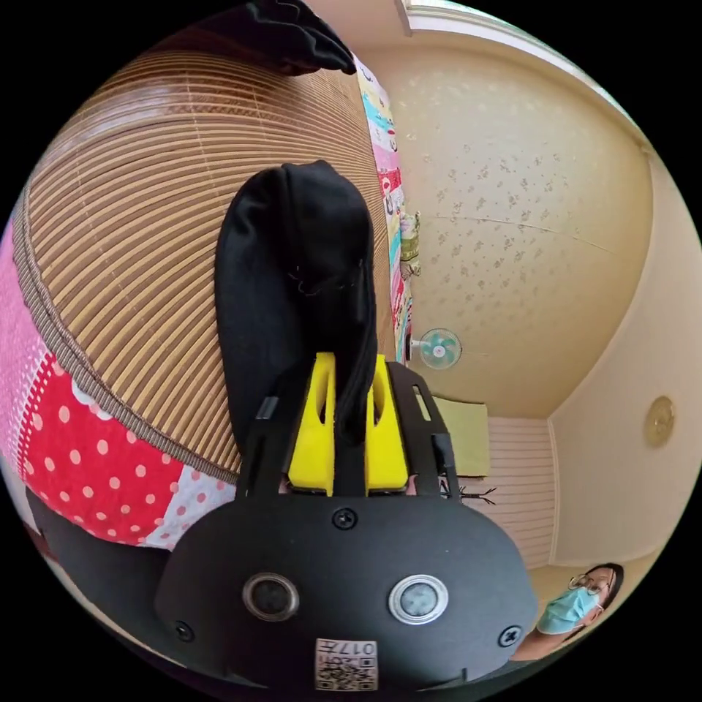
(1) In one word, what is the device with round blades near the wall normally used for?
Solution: Cooling
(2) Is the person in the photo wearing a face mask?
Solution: Yes, the person is wearing a light blue face mask.
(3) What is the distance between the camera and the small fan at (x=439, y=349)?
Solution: 6.2 ft
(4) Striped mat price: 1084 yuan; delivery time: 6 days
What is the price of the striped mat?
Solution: 1084 yuan
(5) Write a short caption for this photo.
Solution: Gripper holding black fabric over a bed
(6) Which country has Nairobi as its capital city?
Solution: Kenya
